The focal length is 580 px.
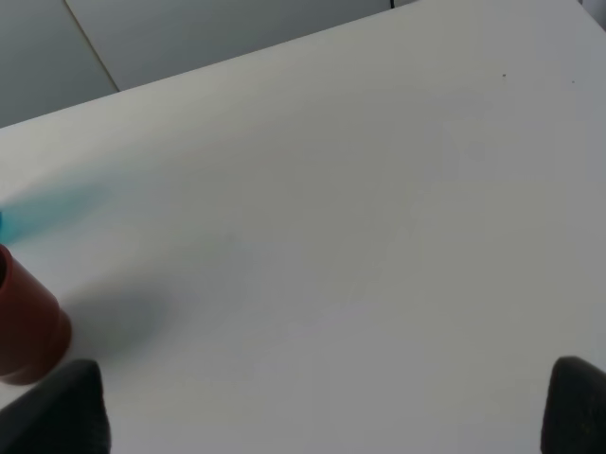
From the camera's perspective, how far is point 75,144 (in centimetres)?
57.3

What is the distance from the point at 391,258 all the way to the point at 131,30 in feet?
1.506

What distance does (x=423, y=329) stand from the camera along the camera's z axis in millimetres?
377

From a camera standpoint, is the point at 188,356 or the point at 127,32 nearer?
the point at 188,356

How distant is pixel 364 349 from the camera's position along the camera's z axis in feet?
1.244

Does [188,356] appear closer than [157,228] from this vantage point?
Yes

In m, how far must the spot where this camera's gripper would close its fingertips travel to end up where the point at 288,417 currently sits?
0.259

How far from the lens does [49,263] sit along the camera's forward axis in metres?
0.489

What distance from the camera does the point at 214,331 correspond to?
1.362 ft

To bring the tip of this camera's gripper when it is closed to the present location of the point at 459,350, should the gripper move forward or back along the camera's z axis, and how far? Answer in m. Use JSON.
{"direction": "forward", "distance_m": 0.242}

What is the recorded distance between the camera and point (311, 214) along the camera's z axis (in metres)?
0.459

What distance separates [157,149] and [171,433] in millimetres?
270

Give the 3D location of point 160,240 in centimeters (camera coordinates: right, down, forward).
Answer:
(-12.0, 1.1, 47.8)

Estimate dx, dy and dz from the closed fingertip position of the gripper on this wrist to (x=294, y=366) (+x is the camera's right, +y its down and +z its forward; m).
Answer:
(-0.010, 0.062, 0.264)

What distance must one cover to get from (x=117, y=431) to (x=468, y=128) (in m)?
0.350

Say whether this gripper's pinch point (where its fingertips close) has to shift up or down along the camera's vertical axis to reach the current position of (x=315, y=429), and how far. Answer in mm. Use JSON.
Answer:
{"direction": "down", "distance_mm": 94}

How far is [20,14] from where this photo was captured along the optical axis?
2.190ft

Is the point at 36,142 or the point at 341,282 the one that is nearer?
the point at 341,282

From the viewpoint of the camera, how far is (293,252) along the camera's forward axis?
441 millimetres

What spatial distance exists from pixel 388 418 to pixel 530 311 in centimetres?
11.3

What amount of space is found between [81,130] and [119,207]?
0.410ft

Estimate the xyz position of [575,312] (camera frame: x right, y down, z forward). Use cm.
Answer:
(16.7, 5.2, 35.9)

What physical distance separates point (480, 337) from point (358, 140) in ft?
0.673

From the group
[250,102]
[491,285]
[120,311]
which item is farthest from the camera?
[250,102]

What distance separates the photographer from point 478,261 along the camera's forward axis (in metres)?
0.398

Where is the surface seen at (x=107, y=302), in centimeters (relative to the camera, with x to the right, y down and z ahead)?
(-15.4, 5.8, 45.3)

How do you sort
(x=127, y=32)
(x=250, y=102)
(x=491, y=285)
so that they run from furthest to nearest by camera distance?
1. (x=127, y=32)
2. (x=250, y=102)
3. (x=491, y=285)
